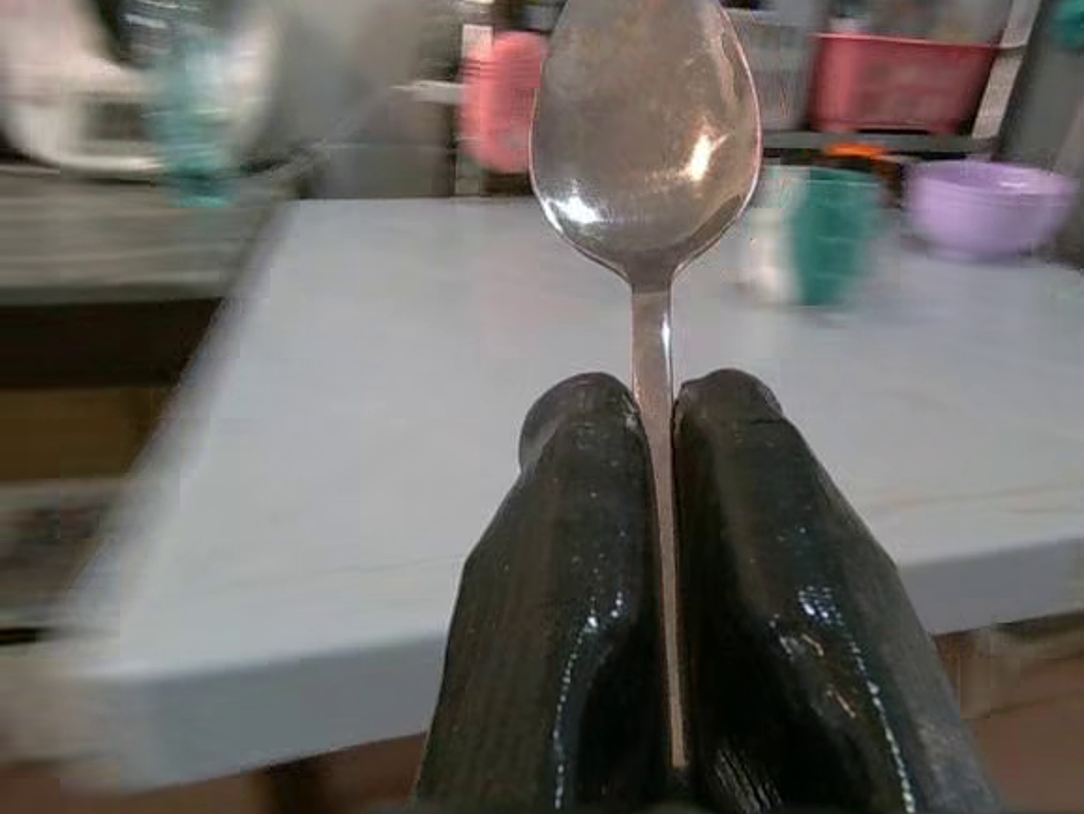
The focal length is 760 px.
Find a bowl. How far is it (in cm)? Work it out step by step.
Position in the image: (978, 209)
Edges: (909, 205), (1066, 217)
Apparent span = sqrt((1066 - 909)^2 + (217 - 205)^2) = 157 px
Physical span: about 15.5 cm
Depth = focal length * physical span / apparent span = 760 * 15.5 / 157 = 75.0 cm
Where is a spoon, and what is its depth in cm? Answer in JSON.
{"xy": [647, 135], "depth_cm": 12.0}
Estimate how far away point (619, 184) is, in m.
0.121
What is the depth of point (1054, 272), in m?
0.760
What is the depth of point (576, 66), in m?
0.124
